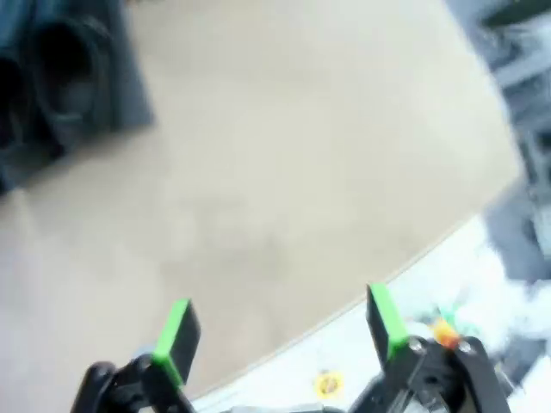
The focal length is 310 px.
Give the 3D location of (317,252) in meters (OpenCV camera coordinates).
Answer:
(0.058, 0.058, 0.441)

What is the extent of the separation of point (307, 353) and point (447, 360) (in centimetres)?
53.9

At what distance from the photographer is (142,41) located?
0.393m

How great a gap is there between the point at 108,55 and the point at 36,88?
98mm

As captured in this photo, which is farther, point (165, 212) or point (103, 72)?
point (165, 212)

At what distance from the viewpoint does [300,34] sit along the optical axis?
456 millimetres

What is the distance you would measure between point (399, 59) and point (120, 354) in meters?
0.665

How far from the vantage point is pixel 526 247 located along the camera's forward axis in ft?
6.061

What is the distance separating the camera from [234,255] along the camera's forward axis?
411mm

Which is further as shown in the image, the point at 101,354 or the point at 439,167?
the point at 439,167

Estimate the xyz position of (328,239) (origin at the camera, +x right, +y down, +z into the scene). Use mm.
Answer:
(75, 40, 446)

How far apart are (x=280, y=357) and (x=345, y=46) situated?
0.578 meters

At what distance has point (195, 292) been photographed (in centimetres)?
39.4

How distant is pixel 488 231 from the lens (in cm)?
172.5

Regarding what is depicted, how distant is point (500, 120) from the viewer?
57.7cm

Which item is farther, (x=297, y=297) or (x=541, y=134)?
(x=541, y=134)

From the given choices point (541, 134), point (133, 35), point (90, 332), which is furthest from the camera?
point (541, 134)

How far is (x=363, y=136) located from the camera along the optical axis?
0.472m

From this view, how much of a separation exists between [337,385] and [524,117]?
99.67 inches

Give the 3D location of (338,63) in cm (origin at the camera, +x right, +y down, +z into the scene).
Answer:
(10.3, -24.5, 47.0)

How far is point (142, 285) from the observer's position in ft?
1.237

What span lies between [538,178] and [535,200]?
6.98 inches

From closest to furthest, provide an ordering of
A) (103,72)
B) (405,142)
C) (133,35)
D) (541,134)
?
(103,72) → (133,35) → (405,142) → (541,134)
